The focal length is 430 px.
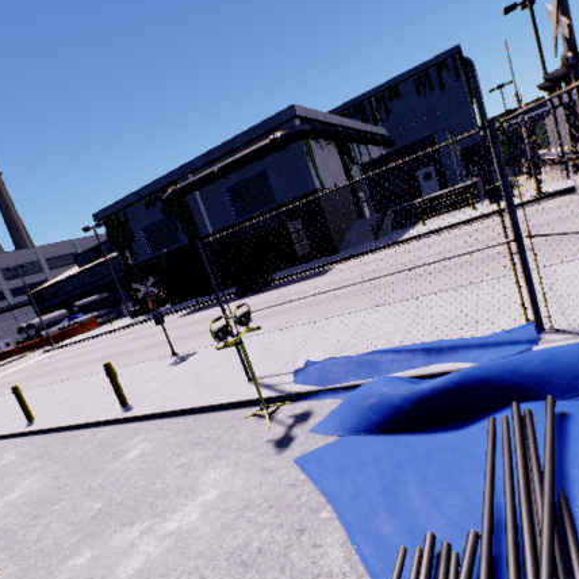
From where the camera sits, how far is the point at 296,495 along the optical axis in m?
4.68

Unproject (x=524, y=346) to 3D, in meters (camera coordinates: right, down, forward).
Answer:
(3.16, 0.80, 6.12)

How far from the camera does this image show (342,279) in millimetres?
20904

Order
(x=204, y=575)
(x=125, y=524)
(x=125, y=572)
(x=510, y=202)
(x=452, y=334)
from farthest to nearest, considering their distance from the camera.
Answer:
(x=452, y=334) → (x=510, y=202) → (x=125, y=524) → (x=125, y=572) → (x=204, y=575)

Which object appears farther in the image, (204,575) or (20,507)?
(20,507)

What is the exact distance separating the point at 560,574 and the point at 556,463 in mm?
1177

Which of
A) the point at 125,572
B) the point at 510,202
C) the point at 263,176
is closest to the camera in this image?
the point at 125,572

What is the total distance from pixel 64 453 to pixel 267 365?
4.80m

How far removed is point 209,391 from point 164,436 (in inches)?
63.1

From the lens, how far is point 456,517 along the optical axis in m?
3.62

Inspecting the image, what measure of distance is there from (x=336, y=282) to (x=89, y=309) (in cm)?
4833

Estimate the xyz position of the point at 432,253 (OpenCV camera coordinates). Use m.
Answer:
(6.00, -1.46, 19.25)

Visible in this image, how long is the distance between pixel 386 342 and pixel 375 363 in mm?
1468

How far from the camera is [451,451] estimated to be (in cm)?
454

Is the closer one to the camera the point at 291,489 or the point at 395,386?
the point at 291,489

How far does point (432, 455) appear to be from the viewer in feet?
15.0

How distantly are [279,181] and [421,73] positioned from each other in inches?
1273

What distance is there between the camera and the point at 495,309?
837 cm

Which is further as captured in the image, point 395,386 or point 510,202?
point 510,202

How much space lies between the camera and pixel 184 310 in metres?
33.8

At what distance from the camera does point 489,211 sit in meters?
24.8

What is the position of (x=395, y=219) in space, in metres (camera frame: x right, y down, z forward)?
(8.50, -5.54, 36.82)

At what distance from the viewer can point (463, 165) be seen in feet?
182
